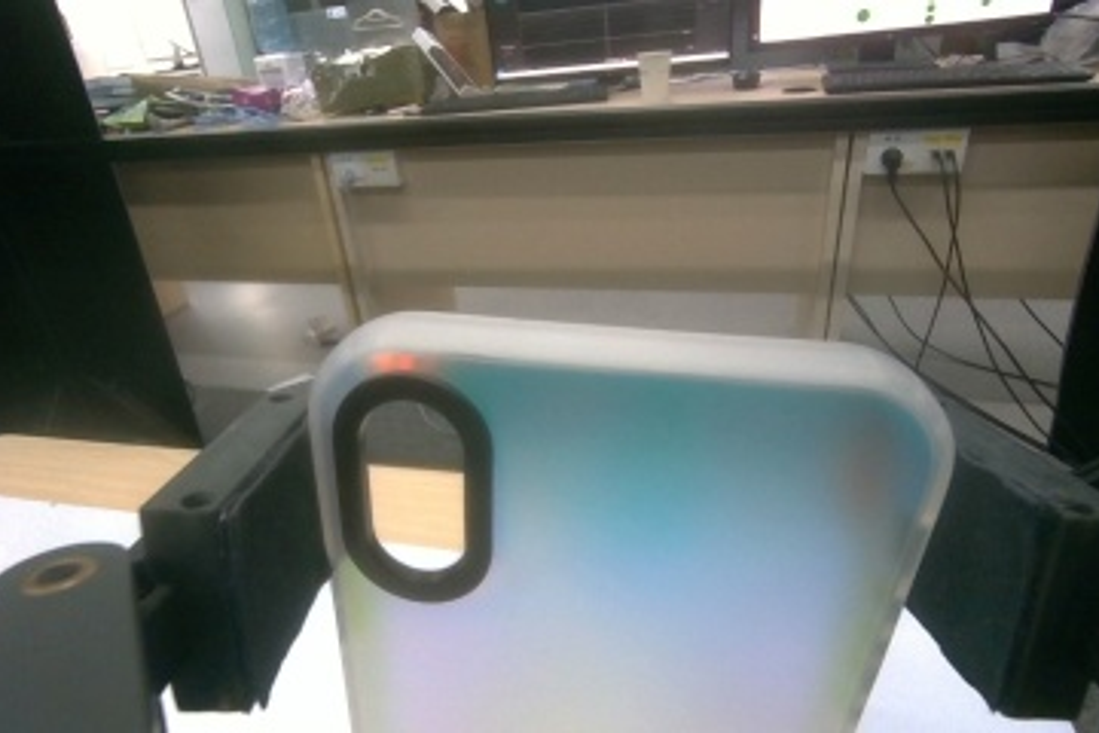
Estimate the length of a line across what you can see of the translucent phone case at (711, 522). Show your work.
Actual span ≈ 7.1 cm
Edges: (322, 522), (935, 522)
Span in pixels = 935 - 322 = 613 px
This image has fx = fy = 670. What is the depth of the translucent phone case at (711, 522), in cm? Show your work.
Depth = focal length · actual span / span in pixels = 670 · 7.1 / 613 = 7.8 cm
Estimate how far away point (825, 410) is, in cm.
6.9
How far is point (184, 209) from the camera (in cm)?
176.6
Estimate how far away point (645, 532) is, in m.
0.077
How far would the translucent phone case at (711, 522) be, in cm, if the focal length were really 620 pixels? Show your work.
Depth = focal length · actual span / span in pixels = 620 · 7.1 / 613 = 7.2 cm
